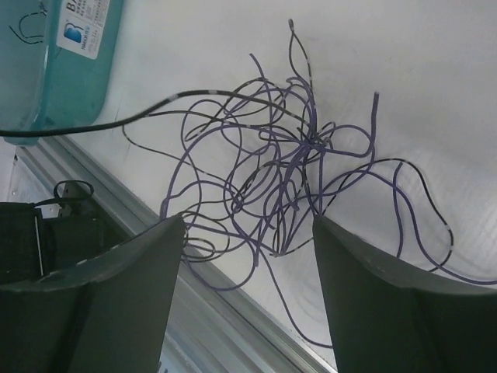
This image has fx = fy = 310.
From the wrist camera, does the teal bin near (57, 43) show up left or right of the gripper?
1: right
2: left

2

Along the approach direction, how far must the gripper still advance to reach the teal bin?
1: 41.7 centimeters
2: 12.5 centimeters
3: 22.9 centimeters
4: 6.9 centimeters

3

